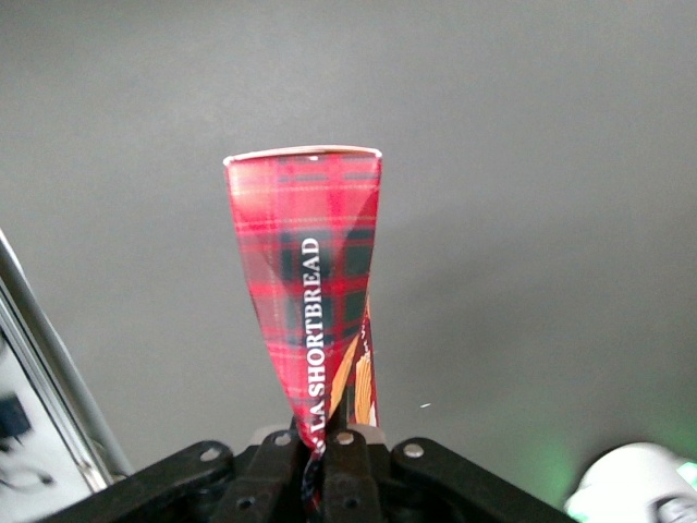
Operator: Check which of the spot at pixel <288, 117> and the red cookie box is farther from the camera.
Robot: The spot at pixel <288, 117>.
